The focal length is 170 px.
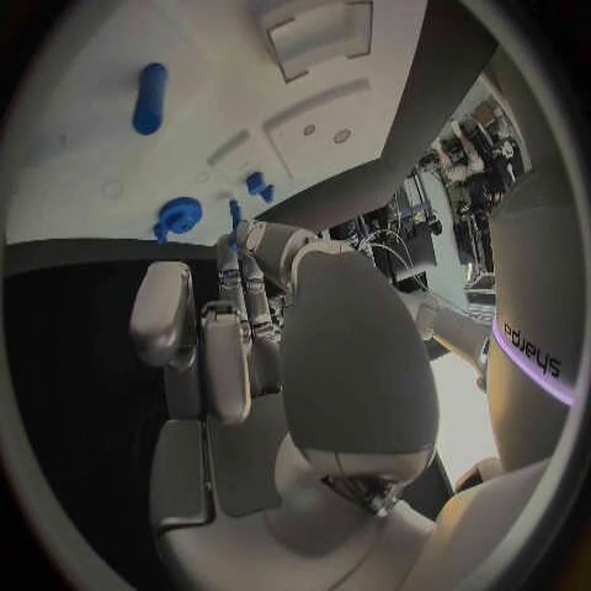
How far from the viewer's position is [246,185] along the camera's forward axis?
19.0cm

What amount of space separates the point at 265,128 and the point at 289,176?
0.324 feet

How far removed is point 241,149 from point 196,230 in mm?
172

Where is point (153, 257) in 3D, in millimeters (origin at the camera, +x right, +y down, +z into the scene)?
(-289, -63, 275)

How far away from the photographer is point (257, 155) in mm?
164

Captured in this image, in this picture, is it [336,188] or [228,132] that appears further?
[336,188]

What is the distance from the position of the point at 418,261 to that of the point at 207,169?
1.672m

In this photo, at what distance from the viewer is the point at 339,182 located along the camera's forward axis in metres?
0.302

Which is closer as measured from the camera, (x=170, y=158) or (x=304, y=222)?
(x=170, y=158)

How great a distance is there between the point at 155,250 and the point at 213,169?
220mm

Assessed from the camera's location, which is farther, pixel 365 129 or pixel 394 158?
pixel 394 158

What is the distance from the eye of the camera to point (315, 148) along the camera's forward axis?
0.179 m

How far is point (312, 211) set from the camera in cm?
41.4

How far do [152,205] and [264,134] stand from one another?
149mm

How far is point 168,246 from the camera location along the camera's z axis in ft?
0.944

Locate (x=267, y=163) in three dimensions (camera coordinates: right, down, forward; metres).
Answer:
(-0.029, -0.132, 0.182)

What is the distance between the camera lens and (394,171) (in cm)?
30.8

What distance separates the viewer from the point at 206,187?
17.9cm

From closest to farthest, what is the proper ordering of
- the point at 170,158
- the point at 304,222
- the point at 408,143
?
1. the point at 170,158
2. the point at 408,143
3. the point at 304,222

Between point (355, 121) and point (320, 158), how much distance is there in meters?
0.067

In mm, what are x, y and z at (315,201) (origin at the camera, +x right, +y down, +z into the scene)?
(59, -175, 362)

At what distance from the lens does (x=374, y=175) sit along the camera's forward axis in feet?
1.008

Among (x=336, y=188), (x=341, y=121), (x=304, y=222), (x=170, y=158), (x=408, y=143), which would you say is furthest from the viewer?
(x=304, y=222)
